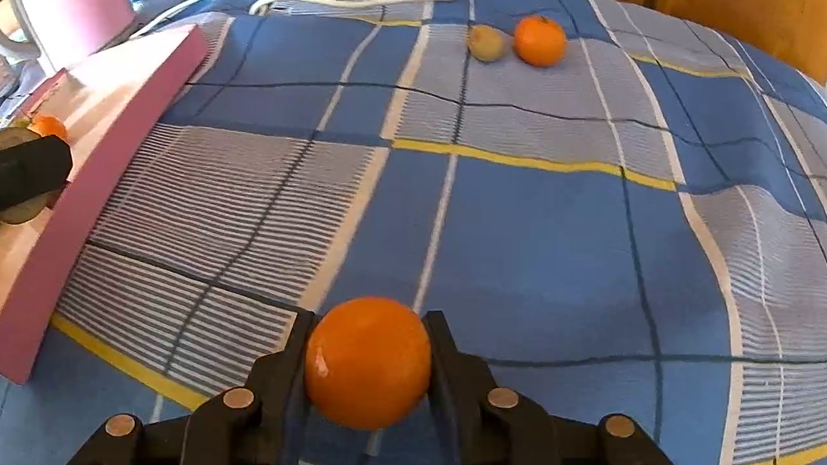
(1) Moving your eyes downward from the top of the picture, which do you hit first: the pink kettle at <69, 0> or the small orange fruit at <368, 352>?
Solution: the pink kettle
(2) Which direction word would mislead someone about where the pink kettle at <69, 0> is relative to the small orange fruit at <368, 352>, left or right?
Solution: right
(3) If the robot collected items in top-down order as shown in the photo, which of the pink kettle at <69, 0> or the small orange fruit at <368, 352> would be collected later?
Solution: the small orange fruit
(4) After rotating the frame by 180°, which direction from the round orange fruit at <44, 124>, left or right, would you look to find the small orange fruit at <368, 352>?
Solution: left
